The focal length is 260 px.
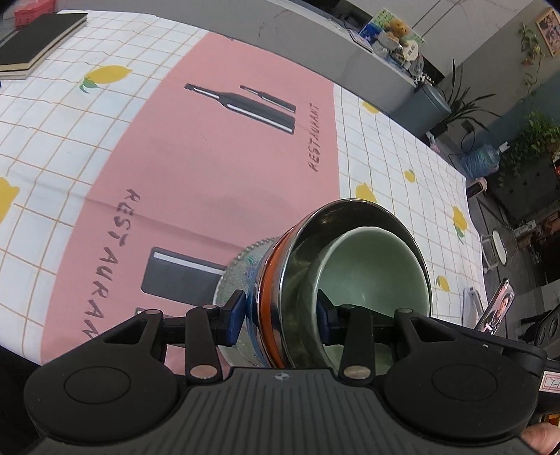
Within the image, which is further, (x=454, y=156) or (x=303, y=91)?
(x=454, y=156)

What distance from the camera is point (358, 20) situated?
4.496 feet

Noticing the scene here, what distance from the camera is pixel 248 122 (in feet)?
1.101

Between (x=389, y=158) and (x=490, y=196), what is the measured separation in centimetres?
264.0

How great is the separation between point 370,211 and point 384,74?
158.6 cm

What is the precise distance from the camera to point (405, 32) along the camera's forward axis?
1.133 meters

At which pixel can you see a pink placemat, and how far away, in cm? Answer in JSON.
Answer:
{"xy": [210, 147], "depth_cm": 29.1}

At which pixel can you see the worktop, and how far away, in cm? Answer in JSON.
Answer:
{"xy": [403, 147], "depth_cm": 53.8}

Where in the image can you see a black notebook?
(39, 42)

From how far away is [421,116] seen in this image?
1314 mm

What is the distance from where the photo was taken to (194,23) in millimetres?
1036

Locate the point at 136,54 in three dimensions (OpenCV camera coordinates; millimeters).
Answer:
(-232, -289, 298)

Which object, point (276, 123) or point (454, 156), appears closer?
point (276, 123)

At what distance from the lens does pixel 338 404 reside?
4.8cm

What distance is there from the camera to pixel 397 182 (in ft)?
1.484

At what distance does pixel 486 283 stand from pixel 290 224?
6.089ft

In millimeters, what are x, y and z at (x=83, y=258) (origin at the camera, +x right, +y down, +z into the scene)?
(-175, 22, 183)

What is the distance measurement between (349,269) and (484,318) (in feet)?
1.266

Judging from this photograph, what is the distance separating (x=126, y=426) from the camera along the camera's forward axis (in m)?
0.036

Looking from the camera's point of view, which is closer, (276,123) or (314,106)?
(276,123)
